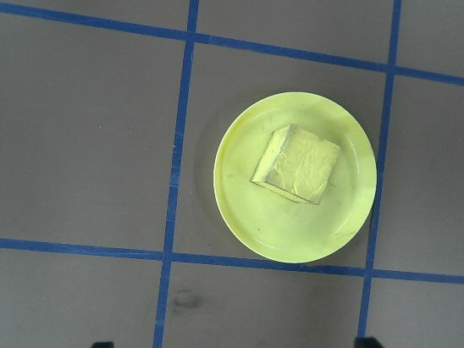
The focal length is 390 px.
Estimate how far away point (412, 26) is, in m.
0.453
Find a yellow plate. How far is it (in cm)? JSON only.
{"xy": [285, 230], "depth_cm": 43.7}
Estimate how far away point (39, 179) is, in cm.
40.2
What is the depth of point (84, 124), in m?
0.406
